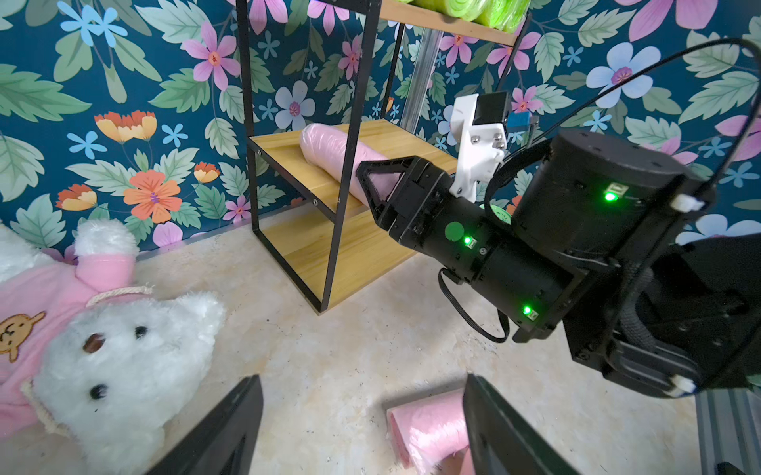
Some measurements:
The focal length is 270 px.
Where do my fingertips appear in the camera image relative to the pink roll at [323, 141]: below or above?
In the camera image, the fingertips are below the pink roll at [323, 141].

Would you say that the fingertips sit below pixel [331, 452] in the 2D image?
No.

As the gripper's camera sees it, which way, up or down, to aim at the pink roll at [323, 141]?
Up, in the camera frame.

